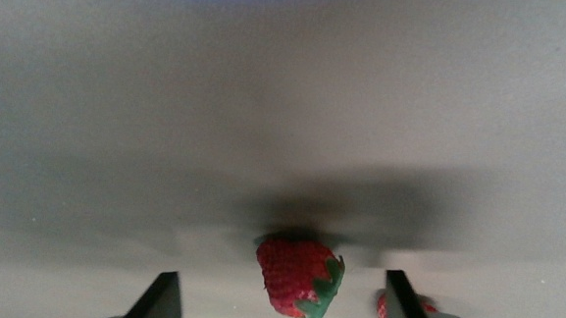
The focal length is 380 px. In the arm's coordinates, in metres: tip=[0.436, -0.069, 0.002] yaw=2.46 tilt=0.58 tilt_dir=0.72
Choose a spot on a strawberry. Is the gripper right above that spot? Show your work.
Strawberry: pixel (302, 272)
Where the gripper would land: (283, 280)
Error right in the picture ≈ 0.009 m
Error up in the picture ≈ 0.020 m
Picture right, in the arm's axes = (cos(yaw), sin(yaw)) = (cos(2.46), sin(2.46)) = (-0.777, 0.630)
Picture up, in the arm's axes = (-sin(yaw), cos(yaw)) = (-0.630, -0.777)
Move = error right × picture right + error up × picture up = 0.009 × (-0.777, 0.630) + 0.020 × (-0.630, -0.777) = (-0.020, -0.010) m
New position = tip + move = (0.436, -0.069) + (-0.020, -0.010) = (0.416, -0.079) m
Length of the move = √((-0.020)² + (-0.010)²) = 0.022 m
Lined up (within 0.02 m)? 0.022 ≥ 0.02, so no
